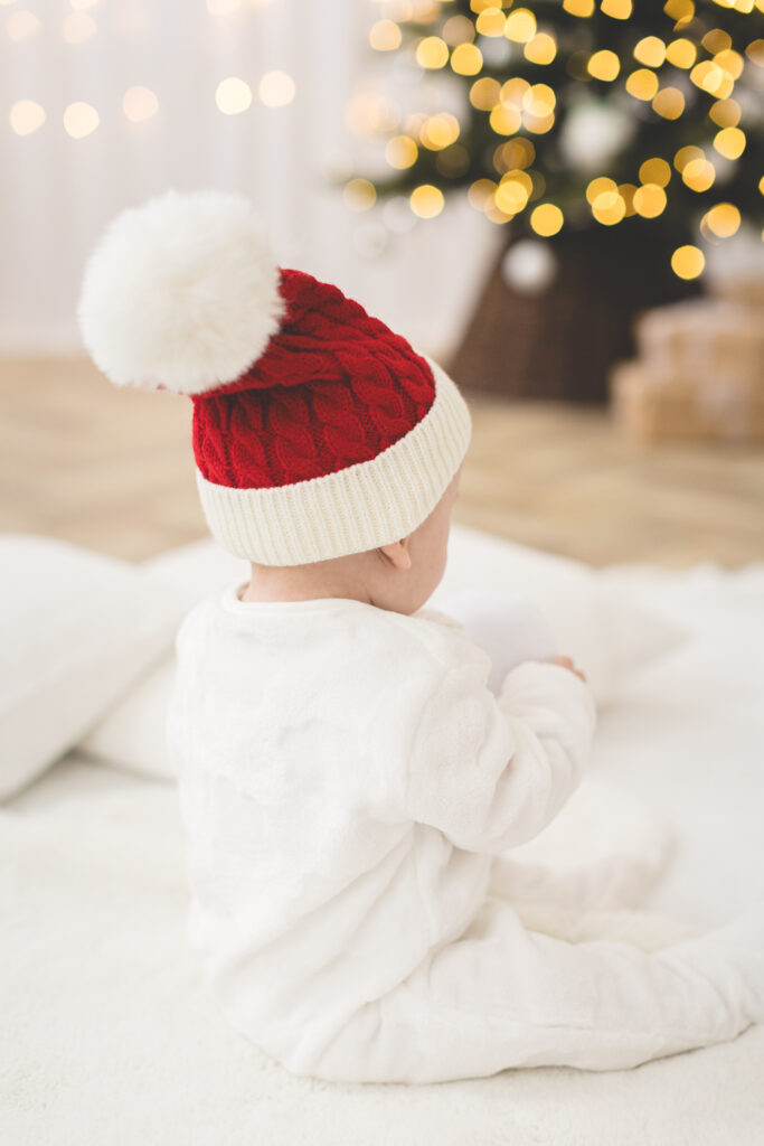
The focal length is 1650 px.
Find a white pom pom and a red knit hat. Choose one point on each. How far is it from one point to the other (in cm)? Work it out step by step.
White pom pom: pixel (181, 292), depth ≈ 93.1 cm
Red knit hat: pixel (272, 384), depth ≈ 96.1 cm
Offset across the image ≈ 6.9 cm
Depth offset = 96.1 - 93.1 = 3.0 cm
Straight-line distance = √(offset across the image² + depth offset²) = √(6.9² + 3.0²) = 7.5 cm
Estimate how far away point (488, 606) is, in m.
1.19
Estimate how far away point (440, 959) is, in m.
1.06
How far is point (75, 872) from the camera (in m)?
1.26
